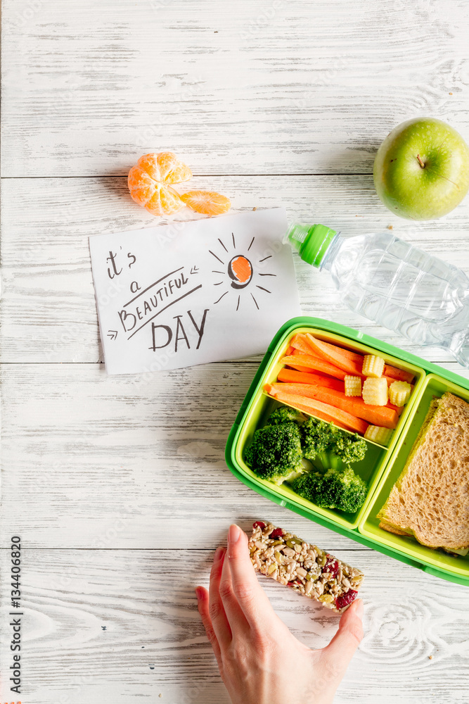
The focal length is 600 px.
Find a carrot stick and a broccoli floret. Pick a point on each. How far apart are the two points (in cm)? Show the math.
Carrot stick: at (343, 403), depth ≈ 44.0 cm
Broccoli floret: at (332, 489), depth ≈ 42.3 cm
Gap across the image ≈ 6.0 cm
Depth gap = 44.0 − 42.3 = 1.7 cm
Total distance = √(gap across the image² + depth gap²) = √(6.0² + 1.7²) = 6.2 cm
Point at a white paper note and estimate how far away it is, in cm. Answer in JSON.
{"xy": [193, 290], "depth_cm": 47.4}
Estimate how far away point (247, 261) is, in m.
0.471
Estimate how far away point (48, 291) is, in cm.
48.2
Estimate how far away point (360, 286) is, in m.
0.467
